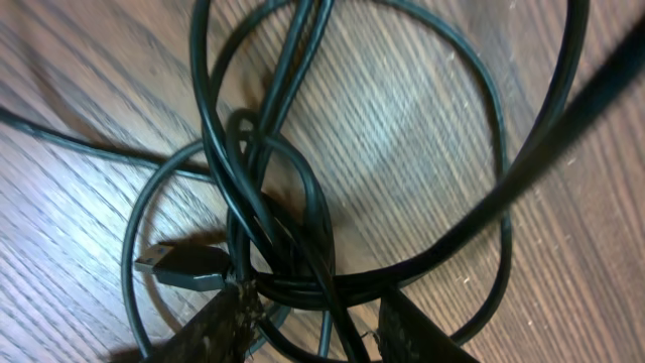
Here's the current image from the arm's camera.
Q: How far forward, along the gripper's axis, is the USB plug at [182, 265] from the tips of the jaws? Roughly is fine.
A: 1 inch
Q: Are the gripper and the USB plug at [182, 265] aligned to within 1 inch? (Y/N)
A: N
